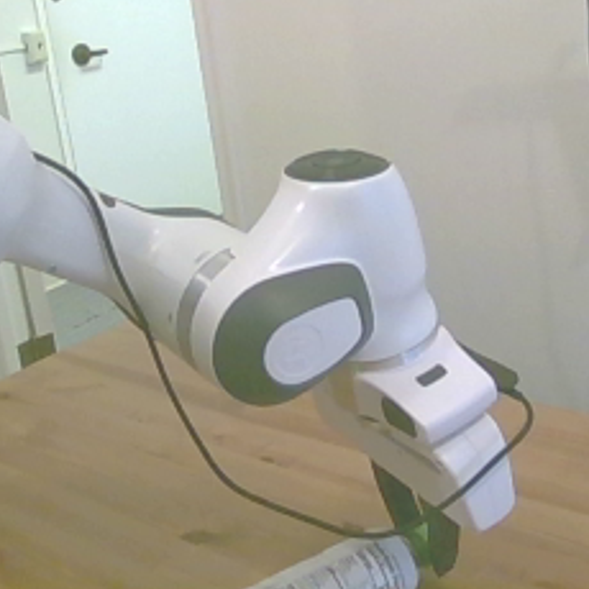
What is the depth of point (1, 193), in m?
0.489
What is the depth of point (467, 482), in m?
0.647
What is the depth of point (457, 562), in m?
0.766
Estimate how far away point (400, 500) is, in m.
0.784
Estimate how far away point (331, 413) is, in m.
0.799
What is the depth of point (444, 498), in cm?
68.4
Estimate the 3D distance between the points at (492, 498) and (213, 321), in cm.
22.4
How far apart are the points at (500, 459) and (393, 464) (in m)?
0.102
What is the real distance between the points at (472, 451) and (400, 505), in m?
0.158
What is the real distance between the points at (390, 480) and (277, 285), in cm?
25.4
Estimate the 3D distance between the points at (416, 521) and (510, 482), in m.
0.155
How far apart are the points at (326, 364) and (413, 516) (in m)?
0.244
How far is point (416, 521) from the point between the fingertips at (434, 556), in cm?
3.0
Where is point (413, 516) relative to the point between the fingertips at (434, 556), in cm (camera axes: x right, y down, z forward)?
-1.6, -3.1, 0.3
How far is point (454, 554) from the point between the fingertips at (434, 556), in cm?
3.6
